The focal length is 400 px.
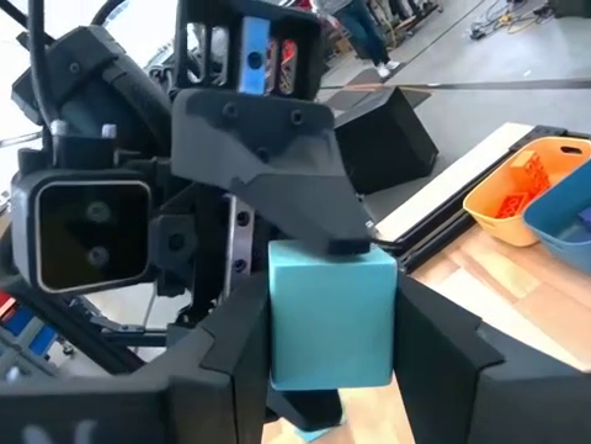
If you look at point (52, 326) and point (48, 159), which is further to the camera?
point (52, 326)

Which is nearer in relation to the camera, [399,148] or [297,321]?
[297,321]

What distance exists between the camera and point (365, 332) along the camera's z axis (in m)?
0.092

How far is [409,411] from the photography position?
8.5 centimetres

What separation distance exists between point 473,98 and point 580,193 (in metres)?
2.863

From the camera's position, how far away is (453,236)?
0.599 meters

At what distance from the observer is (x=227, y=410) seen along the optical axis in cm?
5.6

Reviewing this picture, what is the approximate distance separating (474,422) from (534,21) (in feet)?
13.966

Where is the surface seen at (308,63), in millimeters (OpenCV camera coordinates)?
(5, -66, 165)

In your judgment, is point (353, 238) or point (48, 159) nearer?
point (353, 238)

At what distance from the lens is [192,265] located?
0.540 ft

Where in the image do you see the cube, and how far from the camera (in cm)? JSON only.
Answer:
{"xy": [333, 313], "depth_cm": 9.2}

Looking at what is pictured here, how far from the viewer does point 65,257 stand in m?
0.148

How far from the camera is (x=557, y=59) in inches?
103.46

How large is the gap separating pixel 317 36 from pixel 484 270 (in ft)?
1.464

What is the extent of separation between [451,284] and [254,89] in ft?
1.524

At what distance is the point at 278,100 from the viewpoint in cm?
13.7

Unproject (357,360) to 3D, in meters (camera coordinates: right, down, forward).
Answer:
(0.015, 0.033, 0.094)
